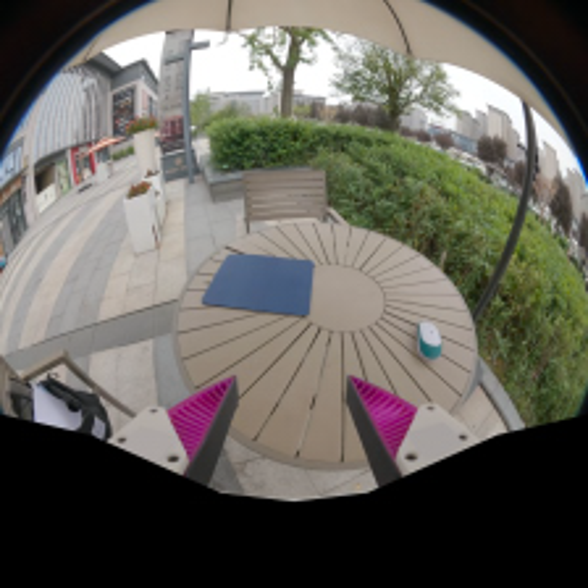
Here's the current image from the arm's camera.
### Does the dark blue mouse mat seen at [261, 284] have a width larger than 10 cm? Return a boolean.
true

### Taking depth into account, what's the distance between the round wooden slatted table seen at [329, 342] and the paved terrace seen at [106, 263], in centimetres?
Somewhere around 257.0 cm.

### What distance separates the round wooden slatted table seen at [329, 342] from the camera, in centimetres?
Estimated at 46.4 cm.

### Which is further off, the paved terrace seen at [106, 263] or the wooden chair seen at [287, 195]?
The paved terrace, by depth.

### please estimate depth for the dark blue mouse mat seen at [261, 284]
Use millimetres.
Roughly 572 mm from the viewpoint.

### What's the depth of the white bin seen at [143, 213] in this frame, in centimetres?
179.8 cm or so.

